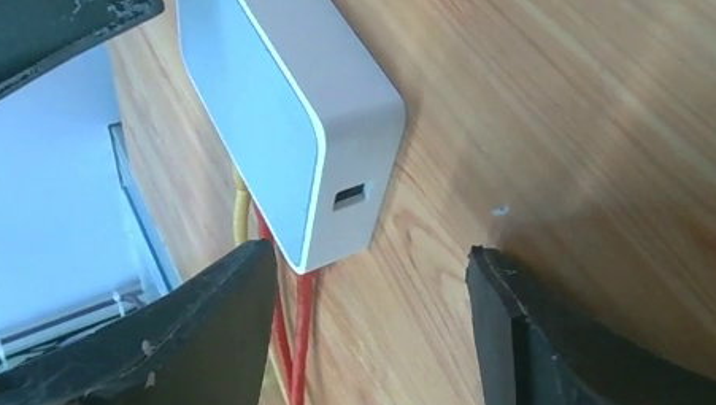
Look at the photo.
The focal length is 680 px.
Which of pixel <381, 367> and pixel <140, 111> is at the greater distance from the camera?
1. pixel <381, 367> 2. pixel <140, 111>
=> 2. pixel <140, 111>
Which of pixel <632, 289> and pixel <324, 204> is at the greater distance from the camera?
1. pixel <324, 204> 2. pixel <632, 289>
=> 1. pixel <324, 204>
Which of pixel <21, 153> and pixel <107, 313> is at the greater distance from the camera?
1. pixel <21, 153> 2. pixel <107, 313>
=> 2. pixel <107, 313>
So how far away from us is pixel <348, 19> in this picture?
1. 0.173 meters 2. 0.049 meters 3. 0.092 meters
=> 1. 0.173 meters
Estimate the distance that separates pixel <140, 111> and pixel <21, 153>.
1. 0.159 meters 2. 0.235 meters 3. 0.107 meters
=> 2. 0.235 meters
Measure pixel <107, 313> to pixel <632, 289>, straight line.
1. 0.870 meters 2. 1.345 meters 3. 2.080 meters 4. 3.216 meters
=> 1. 0.870 meters
